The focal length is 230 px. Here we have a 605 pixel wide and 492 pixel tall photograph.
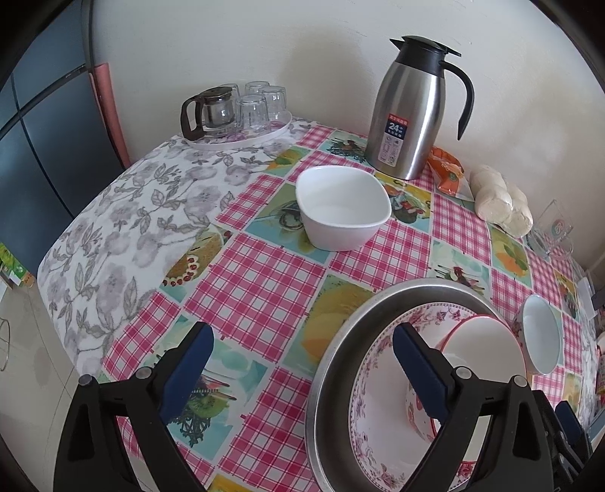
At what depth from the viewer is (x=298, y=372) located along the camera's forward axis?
201 millimetres

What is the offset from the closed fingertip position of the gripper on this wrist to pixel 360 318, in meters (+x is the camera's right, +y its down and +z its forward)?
(0.045, 0.009, 0.039)

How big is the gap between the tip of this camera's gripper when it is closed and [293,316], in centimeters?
10.7

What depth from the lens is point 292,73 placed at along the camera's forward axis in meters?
0.451

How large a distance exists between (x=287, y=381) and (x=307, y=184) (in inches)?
8.90

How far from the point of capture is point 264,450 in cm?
15.3

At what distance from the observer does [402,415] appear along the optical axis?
14.9 centimetres

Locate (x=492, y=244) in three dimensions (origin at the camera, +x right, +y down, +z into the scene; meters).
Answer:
(0.336, -0.027, 0.306)

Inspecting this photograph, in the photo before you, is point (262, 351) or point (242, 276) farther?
point (242, 276)

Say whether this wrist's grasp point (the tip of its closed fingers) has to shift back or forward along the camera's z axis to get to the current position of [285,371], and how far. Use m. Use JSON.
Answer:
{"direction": "forward", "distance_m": 0.071}

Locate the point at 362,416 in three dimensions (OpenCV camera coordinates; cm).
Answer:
(4.7, 12.0, 14.4)

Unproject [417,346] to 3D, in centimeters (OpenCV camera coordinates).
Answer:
(5.1, 3.8, 8.8)

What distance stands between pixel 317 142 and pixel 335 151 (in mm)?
51

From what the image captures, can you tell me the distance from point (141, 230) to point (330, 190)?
29.0 cm

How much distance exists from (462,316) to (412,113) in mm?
311

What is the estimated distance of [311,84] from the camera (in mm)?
460

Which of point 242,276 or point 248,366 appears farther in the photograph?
point 242,276

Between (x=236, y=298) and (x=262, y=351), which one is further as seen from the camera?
(x=236, y=298)

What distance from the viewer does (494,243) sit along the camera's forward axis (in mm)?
307

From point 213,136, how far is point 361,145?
1.090ft

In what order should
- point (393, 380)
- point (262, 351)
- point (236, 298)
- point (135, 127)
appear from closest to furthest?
point (393, 380) < point (262, 351) < point (236, 298) < point (135, 127)

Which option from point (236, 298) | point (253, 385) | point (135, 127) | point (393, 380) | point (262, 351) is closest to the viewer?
point (393, 380)

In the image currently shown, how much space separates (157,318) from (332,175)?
0.917 ft

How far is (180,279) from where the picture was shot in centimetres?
25.1

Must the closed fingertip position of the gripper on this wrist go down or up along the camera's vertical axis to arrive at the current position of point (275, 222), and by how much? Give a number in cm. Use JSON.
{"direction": "up", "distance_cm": 8.6}

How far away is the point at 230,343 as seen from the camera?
214 mm

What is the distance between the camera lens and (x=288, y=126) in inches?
18.75
